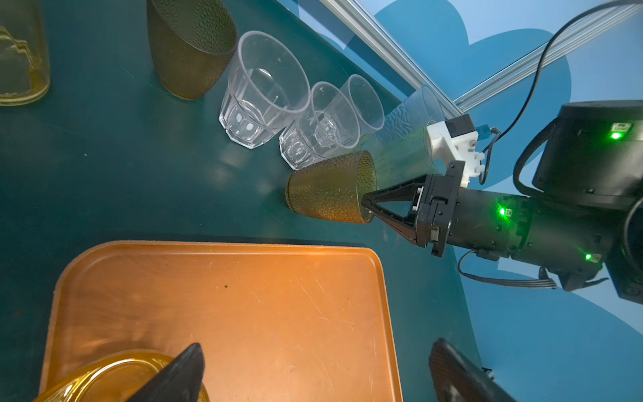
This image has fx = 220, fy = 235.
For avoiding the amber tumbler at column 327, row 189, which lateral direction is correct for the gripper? left
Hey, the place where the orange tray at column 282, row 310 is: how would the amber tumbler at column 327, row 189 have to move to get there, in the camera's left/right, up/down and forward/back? left: 51 millimeters, down: 130 millimeters and forward: 3 millimeters
